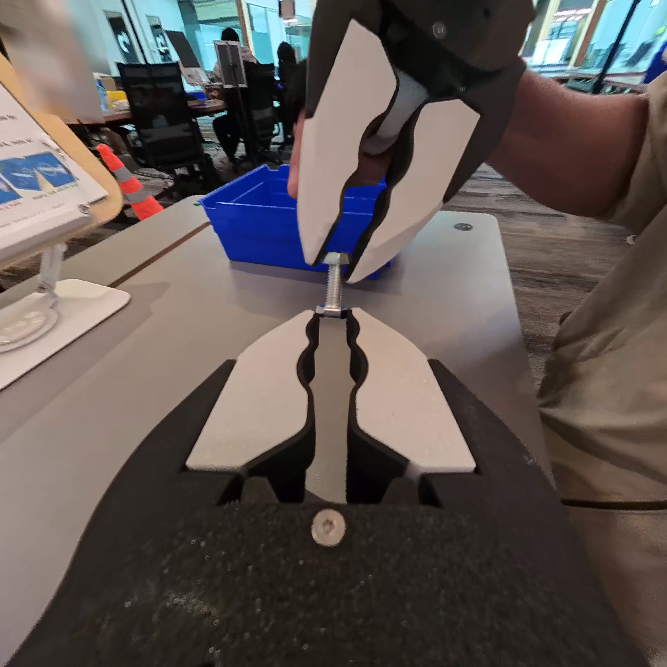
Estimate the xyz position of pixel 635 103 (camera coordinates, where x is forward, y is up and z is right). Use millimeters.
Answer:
(256, 211, 277)

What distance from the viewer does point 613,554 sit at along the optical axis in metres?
0.204

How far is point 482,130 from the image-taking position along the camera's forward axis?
0.126 meters

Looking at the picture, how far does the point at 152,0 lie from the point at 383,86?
26.744ft

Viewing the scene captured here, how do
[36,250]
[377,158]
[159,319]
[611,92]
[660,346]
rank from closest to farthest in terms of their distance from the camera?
[377,158] < [660,346] < [36,250] < [159,319] < [611,92]

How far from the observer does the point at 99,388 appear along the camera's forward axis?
299 millimetres

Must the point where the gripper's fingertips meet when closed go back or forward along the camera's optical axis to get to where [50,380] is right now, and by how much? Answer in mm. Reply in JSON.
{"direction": "forward", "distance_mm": 167}

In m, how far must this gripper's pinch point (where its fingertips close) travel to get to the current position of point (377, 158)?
0.099

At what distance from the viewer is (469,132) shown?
0.409 ft

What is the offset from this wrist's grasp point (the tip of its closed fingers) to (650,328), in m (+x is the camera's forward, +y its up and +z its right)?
(0.106, -0.005, 0.284)

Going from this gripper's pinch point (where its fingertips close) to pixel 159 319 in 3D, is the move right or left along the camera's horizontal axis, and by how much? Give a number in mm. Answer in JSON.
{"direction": "left", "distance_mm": 235}

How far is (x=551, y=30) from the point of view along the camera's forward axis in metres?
4.545

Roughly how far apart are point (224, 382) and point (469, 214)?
0.643 m

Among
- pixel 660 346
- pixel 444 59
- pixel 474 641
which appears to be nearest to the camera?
pixel 474 641

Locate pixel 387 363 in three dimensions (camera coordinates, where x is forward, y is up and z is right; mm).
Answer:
(93, -10, 18)

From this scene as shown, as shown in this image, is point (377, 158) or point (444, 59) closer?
point (444, 59)

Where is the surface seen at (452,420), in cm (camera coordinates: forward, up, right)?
(7.3, -2.3, 3.1)

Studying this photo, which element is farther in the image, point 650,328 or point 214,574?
point 650,328

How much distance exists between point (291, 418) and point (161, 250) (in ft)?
1.909

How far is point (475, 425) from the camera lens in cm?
7.2

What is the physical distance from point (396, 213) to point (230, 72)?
11.424 ft

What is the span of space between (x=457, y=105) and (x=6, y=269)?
307.8 cm

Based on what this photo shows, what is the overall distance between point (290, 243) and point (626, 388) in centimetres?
41.0

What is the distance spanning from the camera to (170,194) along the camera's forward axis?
9.531 feet

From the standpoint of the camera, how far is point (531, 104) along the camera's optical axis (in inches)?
9.24

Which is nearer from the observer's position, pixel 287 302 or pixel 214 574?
pixel 214 574

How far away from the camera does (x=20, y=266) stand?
205.1 cm
